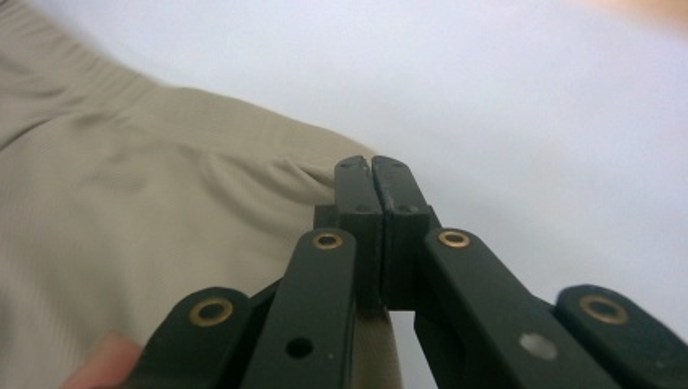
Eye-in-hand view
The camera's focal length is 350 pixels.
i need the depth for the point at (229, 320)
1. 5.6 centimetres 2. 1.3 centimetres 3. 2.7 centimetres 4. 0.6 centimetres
1.
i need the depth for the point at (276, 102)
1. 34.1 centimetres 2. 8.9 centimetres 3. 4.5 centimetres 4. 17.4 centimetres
4.
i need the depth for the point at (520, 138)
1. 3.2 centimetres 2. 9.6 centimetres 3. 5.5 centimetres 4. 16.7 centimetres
4.
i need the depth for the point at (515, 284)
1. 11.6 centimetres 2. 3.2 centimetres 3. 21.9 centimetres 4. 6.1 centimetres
4.
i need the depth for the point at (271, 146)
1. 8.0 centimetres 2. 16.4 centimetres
2.
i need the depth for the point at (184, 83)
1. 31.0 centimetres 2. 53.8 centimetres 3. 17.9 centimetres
3.
